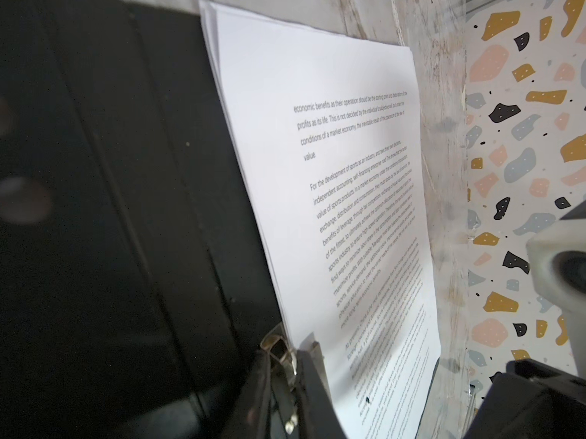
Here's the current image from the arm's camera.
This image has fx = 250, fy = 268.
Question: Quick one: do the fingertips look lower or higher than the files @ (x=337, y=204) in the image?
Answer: lower

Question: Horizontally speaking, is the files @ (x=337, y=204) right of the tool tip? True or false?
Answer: true

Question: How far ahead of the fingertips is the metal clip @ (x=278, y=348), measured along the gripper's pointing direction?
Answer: 0.3 in

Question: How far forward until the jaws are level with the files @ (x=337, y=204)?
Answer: 2.4 in

